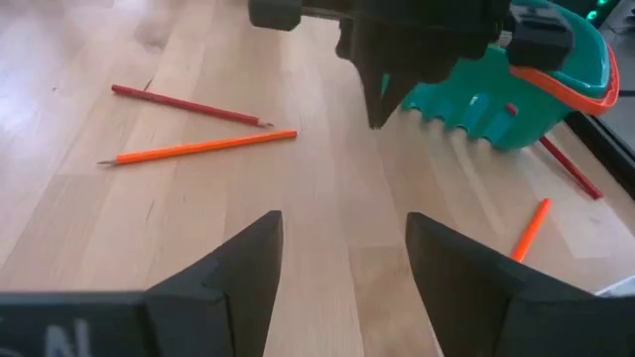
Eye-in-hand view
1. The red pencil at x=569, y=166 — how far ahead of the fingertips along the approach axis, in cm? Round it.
21
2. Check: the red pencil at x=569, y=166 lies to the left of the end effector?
No
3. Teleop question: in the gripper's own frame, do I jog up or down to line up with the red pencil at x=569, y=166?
down
